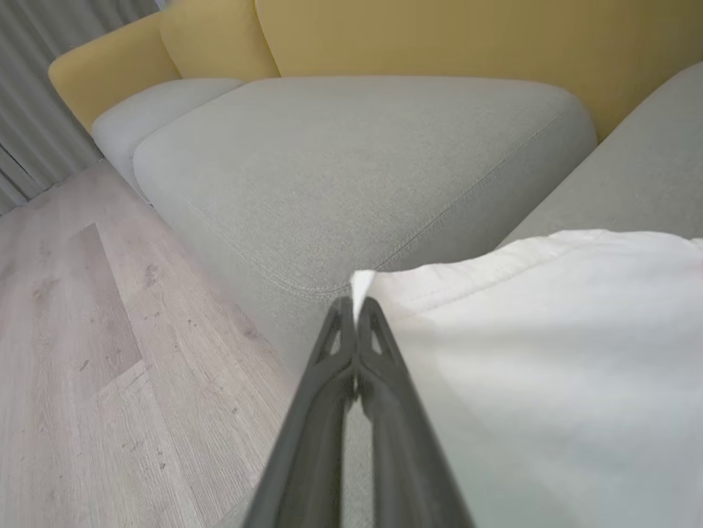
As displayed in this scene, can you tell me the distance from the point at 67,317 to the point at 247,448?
0.913 m

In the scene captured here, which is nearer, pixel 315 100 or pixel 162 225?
pixel 315 100

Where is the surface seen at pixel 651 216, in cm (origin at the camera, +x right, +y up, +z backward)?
(21.9, 3.5, -25.5)

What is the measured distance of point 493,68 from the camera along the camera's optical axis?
0.660 m

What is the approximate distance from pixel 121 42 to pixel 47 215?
105.8cm

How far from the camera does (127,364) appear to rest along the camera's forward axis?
883 mm

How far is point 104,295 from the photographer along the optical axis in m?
1.169

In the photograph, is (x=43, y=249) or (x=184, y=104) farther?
(x=43, y=249)

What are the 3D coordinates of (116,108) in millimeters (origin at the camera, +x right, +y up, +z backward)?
(-1136, 754, -1732)

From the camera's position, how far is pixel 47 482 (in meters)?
0.687

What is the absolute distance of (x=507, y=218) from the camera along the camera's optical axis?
442 millimetres

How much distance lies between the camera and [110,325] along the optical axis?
103.1cm

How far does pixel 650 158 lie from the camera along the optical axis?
0.311 metres

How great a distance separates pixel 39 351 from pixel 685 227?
4.775 ft

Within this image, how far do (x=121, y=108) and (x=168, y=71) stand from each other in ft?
1.662

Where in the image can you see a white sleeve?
[581,366]

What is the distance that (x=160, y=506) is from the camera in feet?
1.931

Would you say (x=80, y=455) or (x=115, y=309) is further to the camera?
(x=115, y=309)
